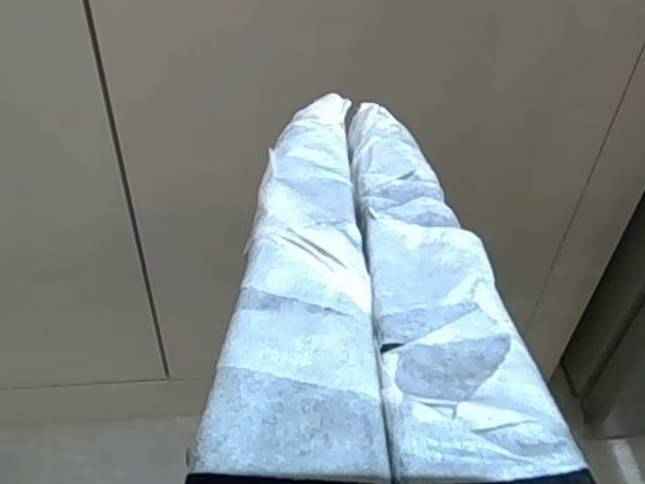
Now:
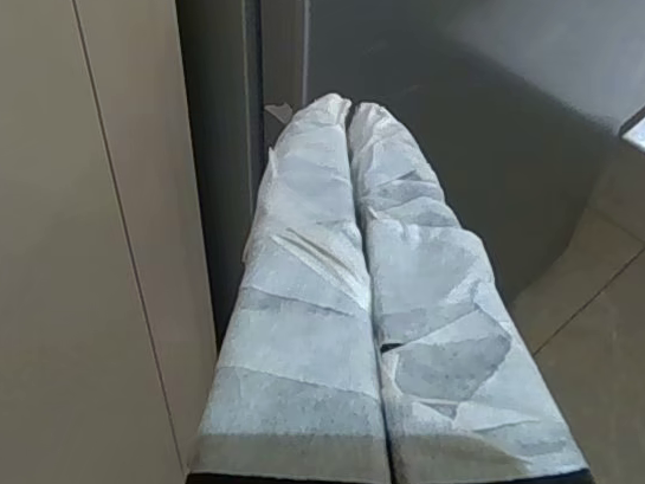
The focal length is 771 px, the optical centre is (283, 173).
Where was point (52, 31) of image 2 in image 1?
out of view
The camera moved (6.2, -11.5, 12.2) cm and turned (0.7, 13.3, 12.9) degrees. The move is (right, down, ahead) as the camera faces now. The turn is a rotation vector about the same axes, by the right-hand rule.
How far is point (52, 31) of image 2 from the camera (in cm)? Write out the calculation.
In image 1: out of view, so can't triangulate
Depth: about 49.8 cm
